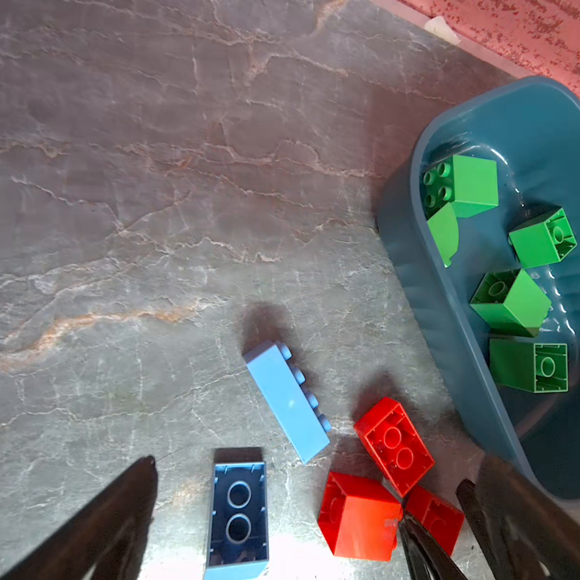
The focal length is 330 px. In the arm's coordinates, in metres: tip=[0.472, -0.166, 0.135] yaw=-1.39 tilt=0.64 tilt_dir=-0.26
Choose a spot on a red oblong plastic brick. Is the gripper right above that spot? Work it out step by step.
Red oblong plastic brick: at (390, 438)
Where the gripper would land: (264, 404)
Gap right in the picture: about 0.088 m
Gap up in the picture: about -0.030 m
Picture right, in the arm's axes = (cos(yaw), sin(yaw)) = (cos(-1.39), sin(-1.39)) = (0.180, -0.984)
Picture up, in the arm's axes = (-sin(yaw), cos(yaw)) = (0.984, 0.180)
Move = gap right * picture right + gap up * picture up = 0.088 * (0.180, -0.984) + (-0.030) * (0.984, 0.180) = (-0.014, -0.092) m
Target = tip + move = (0.472, -0.166) + (-0.014, -0.092) = (0.458, -0.258) m
Length of the move = sqrt((-0.014)^2 + (-0.092)^2) = 0.093 m
Lined up (within 0.02 m)? 0.093 >= 0.02, so no
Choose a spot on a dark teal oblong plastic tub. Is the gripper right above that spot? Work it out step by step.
Dark teal oblong plastic tub: at (577, 436)
Where the gripper would land: (264, 404)
Gap right in the picture: about 0.237 m
Gap up in the picture: about -0.039 m
Picture right, in the arm's axes = (cos(yaw), sin(yaw)) = (cos(-1.39), sin(-1.39)) = (0.180, -0.984)
Picture up, in the arm's axes = (-sin(yaw), cos(yaw)) = (0.984, 0.180)
Move = gap right * picture right + gap up * picture up = 0.237 * (0.180, -0.984) + (-0.039) * (0.984, 0.180) = (0.004, -0.240) m
Target = tip + move = (0.472, -0.166) + (0.004, -0.240) = (0.476, -0.406) m
Length of the move = sqrt(0.004^2 + (-0.240)^2) = 0.240 m
Lined up (within 0.02 m)? 0.240 >= 0.02, so no
